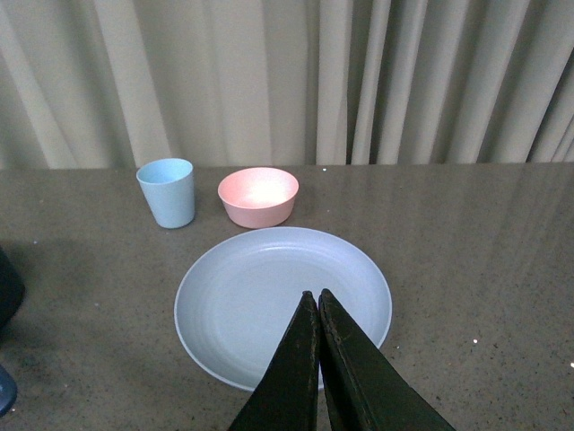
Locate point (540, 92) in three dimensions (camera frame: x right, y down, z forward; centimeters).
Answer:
(43.1, -21.6, 60.2)

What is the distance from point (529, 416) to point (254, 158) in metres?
0.553

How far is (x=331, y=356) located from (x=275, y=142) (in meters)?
0.620

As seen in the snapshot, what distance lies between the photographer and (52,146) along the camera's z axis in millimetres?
670

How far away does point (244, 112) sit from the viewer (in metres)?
0.632

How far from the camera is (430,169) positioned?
2.232 ft

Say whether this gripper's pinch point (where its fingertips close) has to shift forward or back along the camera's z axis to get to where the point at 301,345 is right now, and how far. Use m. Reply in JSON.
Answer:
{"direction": "back", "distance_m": 0.025}

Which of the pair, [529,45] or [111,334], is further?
[529,45]

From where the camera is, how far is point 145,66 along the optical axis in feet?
1.898

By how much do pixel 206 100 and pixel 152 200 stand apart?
0.814 ft

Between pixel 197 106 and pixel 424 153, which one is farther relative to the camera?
pixel 424 153

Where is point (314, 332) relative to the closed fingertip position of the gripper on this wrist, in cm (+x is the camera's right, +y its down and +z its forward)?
(-0.2, 0.3, -2.1)

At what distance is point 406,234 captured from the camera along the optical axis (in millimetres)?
507

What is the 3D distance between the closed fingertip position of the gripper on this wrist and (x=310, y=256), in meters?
0.354

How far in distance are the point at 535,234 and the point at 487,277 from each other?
141 mm

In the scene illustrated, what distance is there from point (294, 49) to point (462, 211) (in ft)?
1.245

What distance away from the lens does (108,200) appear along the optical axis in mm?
595

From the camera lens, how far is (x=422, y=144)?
692 mm

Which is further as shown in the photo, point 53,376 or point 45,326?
point 45,326

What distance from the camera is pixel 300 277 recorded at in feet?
1.401

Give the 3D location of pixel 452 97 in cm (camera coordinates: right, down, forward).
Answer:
(30.6, -22.6, 65.7)

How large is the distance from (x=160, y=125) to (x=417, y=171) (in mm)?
481

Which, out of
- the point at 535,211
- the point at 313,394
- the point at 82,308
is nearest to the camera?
the point at 313,394

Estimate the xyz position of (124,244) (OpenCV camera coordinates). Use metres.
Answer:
(-0.227, 0.035, 0.496)

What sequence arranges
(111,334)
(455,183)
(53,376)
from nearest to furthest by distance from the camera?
(53,376) → (111,334) → (455,183)

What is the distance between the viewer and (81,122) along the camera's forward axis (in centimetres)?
64.6

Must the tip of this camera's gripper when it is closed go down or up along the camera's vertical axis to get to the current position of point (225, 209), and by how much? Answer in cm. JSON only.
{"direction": "up", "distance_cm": 3.8}
